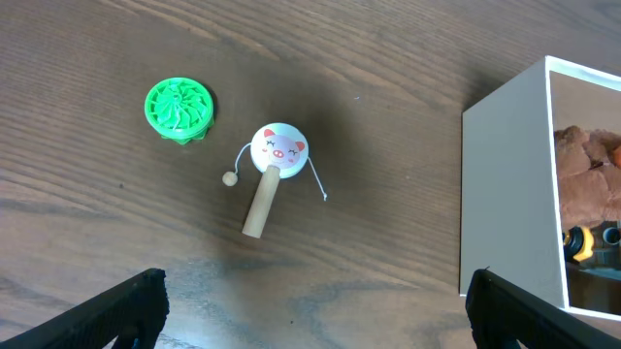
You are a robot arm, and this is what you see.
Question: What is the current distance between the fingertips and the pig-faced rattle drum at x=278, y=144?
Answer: 18.9 centimetres

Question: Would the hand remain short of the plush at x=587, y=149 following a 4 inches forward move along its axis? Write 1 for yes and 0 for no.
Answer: 1

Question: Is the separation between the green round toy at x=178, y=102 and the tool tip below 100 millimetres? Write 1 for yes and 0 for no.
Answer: 0

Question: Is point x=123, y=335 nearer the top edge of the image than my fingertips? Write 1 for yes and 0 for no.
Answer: 0

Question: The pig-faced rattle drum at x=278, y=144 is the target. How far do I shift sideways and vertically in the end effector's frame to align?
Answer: 2.9 centimetres left; 2.4 centimetres down

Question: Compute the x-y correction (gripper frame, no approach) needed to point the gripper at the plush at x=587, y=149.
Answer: 22.4 centimetres right; 2.1 centimetres down

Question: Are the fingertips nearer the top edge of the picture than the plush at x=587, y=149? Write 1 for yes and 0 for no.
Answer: 0

